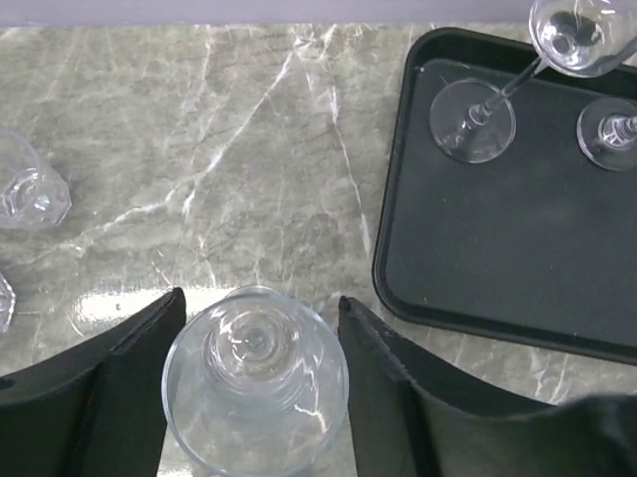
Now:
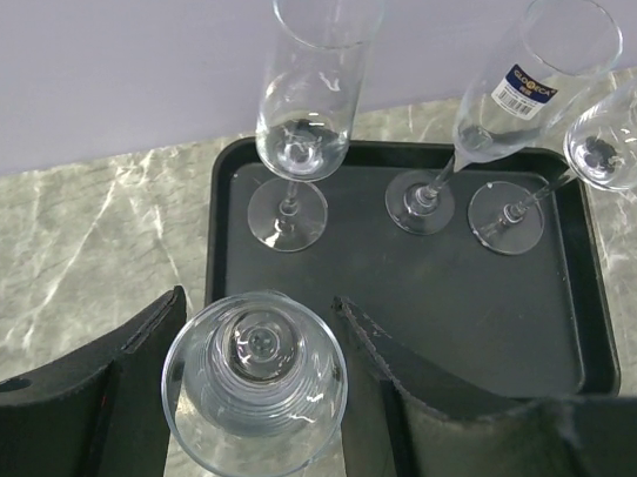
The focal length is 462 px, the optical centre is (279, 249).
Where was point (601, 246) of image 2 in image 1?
out of view
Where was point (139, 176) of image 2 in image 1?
[318, 51]
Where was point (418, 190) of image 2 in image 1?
[617, 121]
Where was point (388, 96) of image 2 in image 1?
hidden
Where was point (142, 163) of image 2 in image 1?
[323, 38]
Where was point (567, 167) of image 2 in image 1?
out of view
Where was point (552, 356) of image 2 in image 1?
out of view
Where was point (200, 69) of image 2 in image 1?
out of view
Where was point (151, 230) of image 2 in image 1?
[325, 113]
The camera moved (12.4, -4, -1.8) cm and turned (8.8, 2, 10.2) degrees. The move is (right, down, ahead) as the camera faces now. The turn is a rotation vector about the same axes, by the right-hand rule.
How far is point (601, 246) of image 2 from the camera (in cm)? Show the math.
Match in image 1: out of view, so can't triangulate
Estimated depth ~ 43.2 cm
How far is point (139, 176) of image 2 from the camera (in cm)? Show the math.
Match in image 1: (318, 51)
Lens distortion: small
With the camera's turn undone = (318, 51) rotated by (-8.8, -2, -10.2) degrees = (273, 128)
Disparity in x = 273 - 139 = 134 px
Pixels from centre = 273 - 279 = -6 px
Depth = (focal length * move right - pixels from centre * move ahead) / disparity = (462 * 12.4 - (-6) * (-1.8)) / 134 = (5728.8 - 10.8) / 134 = 5718 / 134 = 42.7 cm
